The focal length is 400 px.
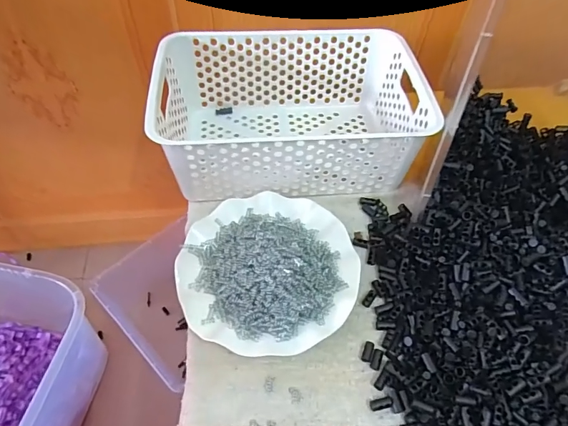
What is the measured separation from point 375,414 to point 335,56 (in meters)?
0.436

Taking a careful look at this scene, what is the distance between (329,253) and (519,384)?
20.3cm

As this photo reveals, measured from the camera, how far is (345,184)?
1.587 ft

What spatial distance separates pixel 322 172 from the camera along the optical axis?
0.461 meters

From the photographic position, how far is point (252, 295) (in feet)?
1.260

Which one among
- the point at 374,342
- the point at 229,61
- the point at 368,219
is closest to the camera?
the point at 374,342

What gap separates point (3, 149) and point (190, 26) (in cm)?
46.1

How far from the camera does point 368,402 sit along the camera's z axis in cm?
36.3

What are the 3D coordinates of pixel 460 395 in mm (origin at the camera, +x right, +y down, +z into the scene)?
(153, 158, 350)

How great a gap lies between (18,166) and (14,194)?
77 millimetres

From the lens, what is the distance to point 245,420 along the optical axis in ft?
1.156

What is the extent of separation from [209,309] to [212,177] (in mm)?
144

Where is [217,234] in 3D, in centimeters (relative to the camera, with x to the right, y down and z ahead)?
(-7.4, 2.3, 44.7)

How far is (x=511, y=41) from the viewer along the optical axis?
1.963ft

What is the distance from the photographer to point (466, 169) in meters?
0.453

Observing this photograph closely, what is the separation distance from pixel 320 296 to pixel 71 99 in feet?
1.802

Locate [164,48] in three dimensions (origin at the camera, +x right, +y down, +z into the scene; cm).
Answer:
(-14.4, -19.9, 48.9)

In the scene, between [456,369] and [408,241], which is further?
[408,241]

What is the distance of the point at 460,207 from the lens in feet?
1.382

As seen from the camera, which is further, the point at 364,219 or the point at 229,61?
the point at 229,61

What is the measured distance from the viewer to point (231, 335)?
37.7 centimetres

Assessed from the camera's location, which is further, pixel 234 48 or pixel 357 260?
pixel 234 48

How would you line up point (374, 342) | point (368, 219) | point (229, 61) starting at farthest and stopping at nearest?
point (229, 61) > point (368, 219) > point (374, 342)
